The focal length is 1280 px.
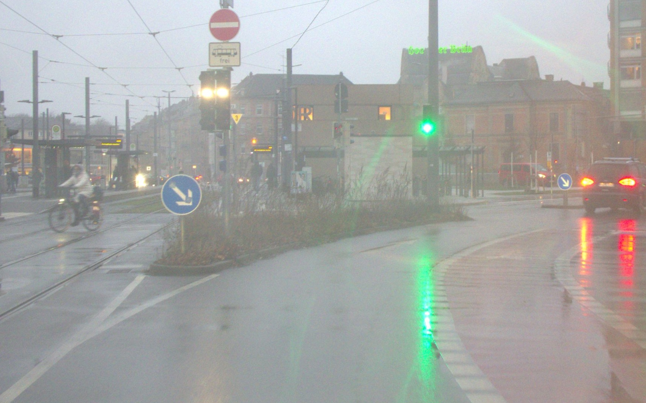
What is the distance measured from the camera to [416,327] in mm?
18653

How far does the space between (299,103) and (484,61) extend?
27.9 metres

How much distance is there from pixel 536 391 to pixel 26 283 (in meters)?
10.8

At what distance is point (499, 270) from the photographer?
45887mm

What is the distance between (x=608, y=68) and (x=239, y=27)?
82.0 feet

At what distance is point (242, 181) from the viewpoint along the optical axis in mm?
18887

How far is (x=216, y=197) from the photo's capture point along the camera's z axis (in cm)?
1892

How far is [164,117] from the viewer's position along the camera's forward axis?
1881 centimetres

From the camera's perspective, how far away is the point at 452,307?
15162mm

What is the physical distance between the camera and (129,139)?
18.7m

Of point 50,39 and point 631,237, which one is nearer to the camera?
point 50,39

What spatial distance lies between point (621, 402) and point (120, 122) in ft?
36.9

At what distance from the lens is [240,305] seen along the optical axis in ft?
61.8

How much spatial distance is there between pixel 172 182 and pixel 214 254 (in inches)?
48.6

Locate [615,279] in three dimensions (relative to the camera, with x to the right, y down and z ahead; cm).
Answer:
(1034, 276, 4516)

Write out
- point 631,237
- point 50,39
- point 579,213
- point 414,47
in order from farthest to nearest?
point 579,213, point 631,237, point 414,47, point 50,39

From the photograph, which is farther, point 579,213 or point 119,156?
point 579,213

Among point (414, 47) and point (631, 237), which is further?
point (631, 237)

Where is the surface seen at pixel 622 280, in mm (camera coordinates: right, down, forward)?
(10577, 2763, 45161)

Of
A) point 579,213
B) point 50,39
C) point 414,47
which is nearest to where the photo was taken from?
point 50,39

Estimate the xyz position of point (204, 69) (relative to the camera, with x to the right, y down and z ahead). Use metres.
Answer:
(-2.14, -2.38, 23.12)

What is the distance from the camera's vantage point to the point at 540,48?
149 ft

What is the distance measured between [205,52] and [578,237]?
25.4 m
